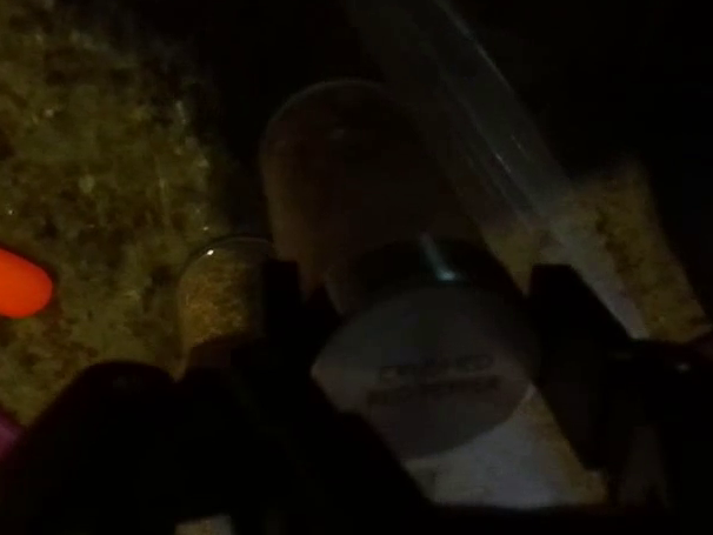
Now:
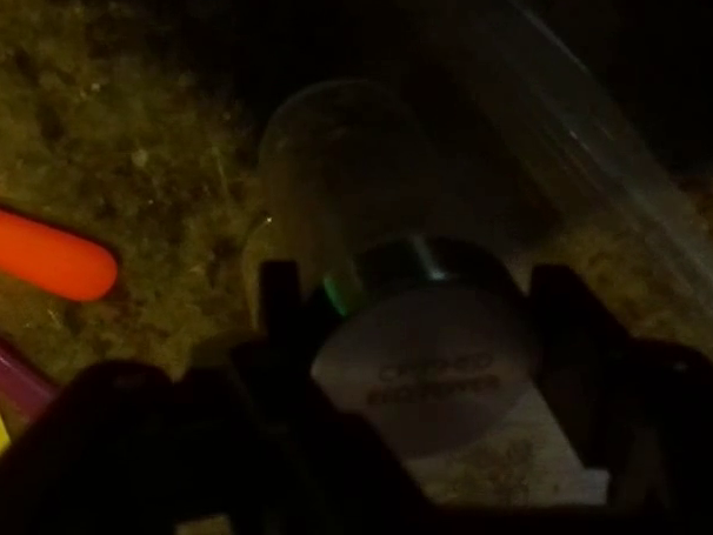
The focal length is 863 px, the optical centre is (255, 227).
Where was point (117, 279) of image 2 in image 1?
[51, 297]
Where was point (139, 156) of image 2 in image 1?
[86, 182]
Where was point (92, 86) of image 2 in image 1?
[45, 111]
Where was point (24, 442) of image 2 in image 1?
on the gripper
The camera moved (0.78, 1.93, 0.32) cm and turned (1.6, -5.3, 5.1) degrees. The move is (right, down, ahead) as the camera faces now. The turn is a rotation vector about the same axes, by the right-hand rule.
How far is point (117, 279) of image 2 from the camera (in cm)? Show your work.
Match in image 1: (51, 297)
Lens distortion: small
Corrected for the turn = (51, 297) rotated by (-1.6, 5.3, -5.1) degrees = (141, 334)
Disparity in y = 334 - 279 = 55 px
Pixels from centre = 334 - 227 = 107 px
Depth = (focal length * move down - pixels from centre * move ahead) / disparity = (863 * 1.93 - 107 * 0.32) / 55 = (1665.59 - 34.24) / 55 = 1631.35 / 55 = 29.7 cm
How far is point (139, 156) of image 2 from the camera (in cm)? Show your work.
Match in image 1: (86, 182)
Lens distortion: small
Corrected for the turn = (86, 182) rotated by (-1.6, 5.3, -5.1) degrees = (165, 218)
Disparity in y = 218 - 156 = 62 px
Pixels from centre = 218 - 227 = -9 px
Depth = (focal length * move down - pixels from centre * move ahead) / disparity = (863 * 1.93 - (-9) * 0.32) / 62 = (1665.59 - (-2.88)) / 62 = 1668.47 / 62 = 26.9 cm
